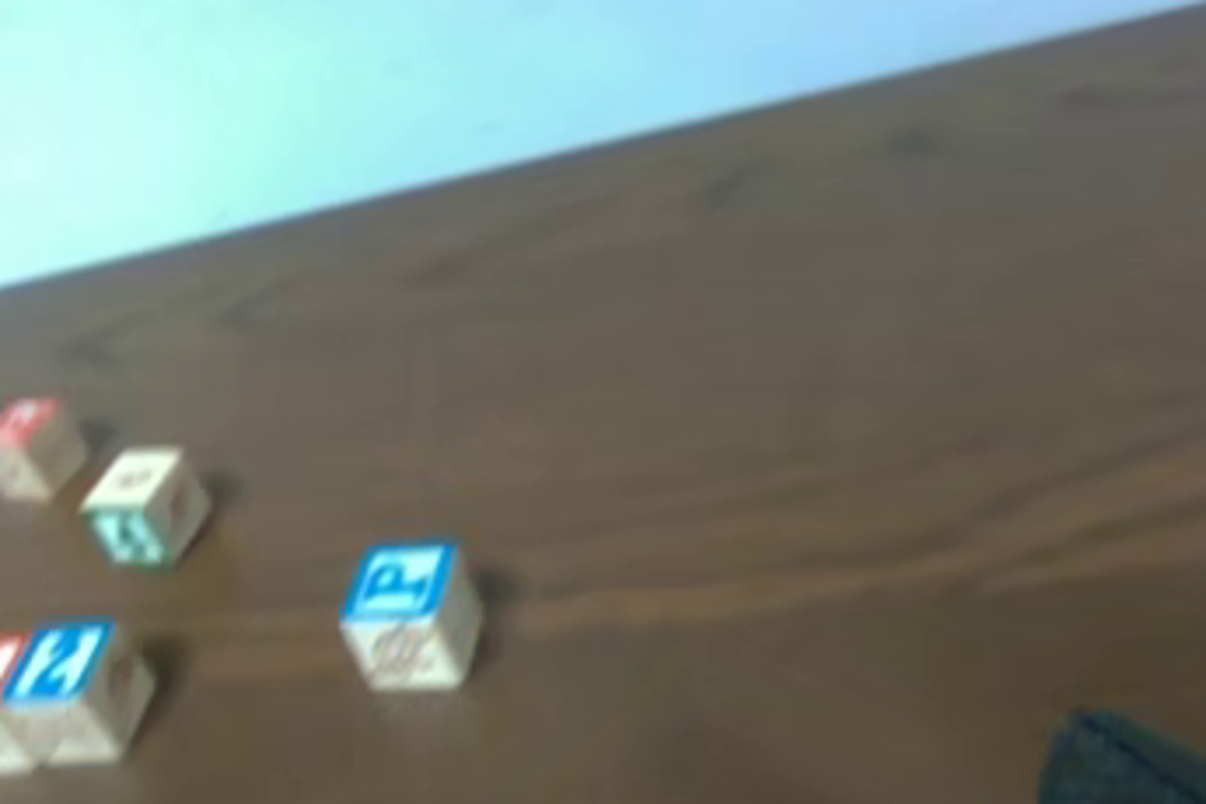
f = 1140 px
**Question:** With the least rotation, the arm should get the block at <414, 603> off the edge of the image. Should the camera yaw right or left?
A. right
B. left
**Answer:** A

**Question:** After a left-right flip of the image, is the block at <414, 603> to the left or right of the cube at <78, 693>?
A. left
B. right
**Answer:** A

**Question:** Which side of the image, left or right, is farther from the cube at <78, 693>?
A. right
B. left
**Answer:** A

